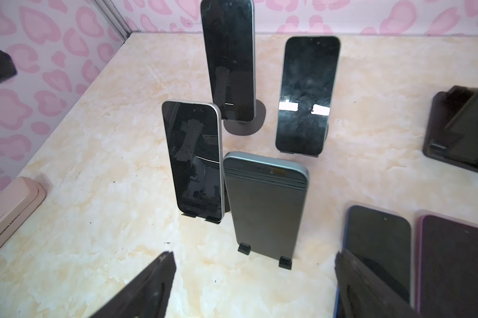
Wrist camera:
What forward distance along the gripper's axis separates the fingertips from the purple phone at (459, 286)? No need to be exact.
0.05 m
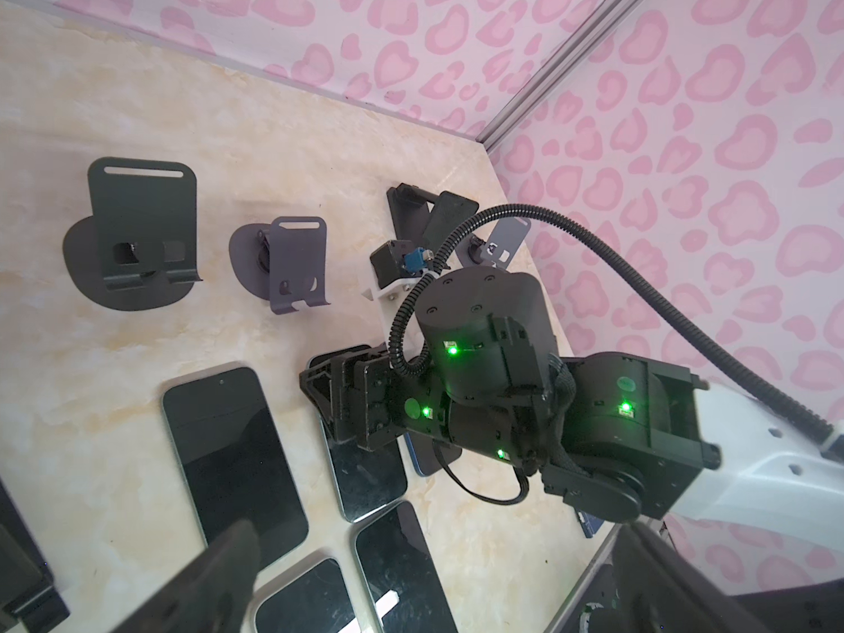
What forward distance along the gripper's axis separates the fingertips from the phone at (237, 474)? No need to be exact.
0.16 m
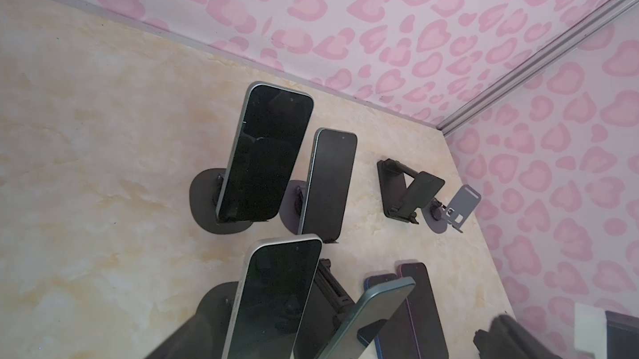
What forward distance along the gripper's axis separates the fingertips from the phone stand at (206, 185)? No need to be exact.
0.26 m
